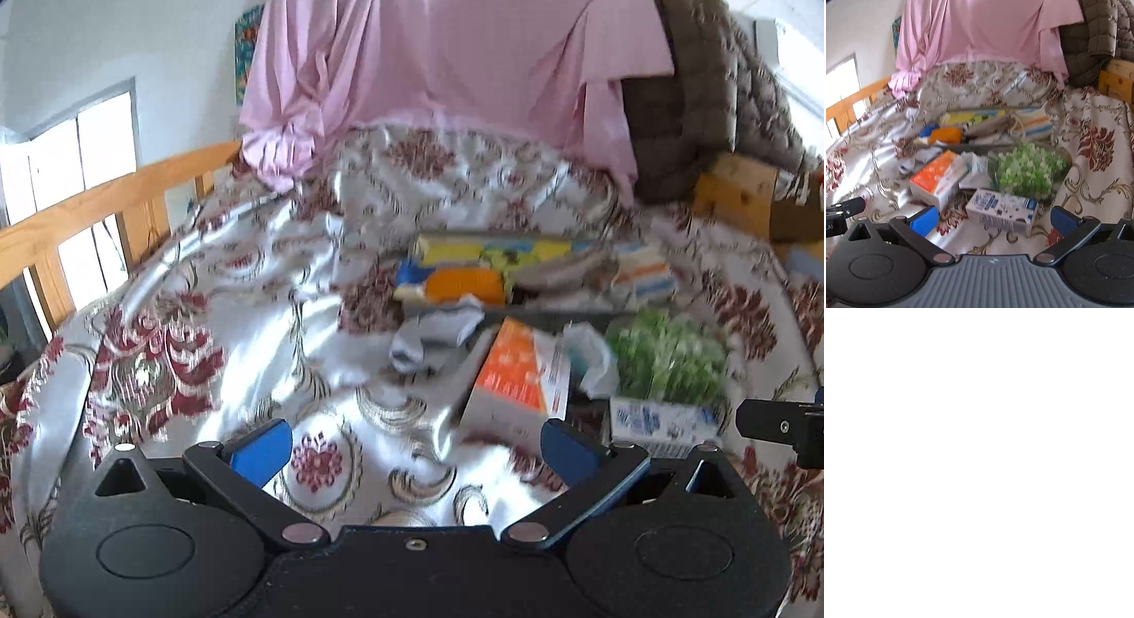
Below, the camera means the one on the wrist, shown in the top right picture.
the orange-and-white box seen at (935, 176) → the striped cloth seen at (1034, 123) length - 0.258 m
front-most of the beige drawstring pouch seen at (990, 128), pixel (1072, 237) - Pixel (1072, 237)
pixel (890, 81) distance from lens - 0.811 m
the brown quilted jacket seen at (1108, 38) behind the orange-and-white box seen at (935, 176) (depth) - 0.098 m
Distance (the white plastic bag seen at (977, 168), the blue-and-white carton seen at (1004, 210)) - 0.093 m
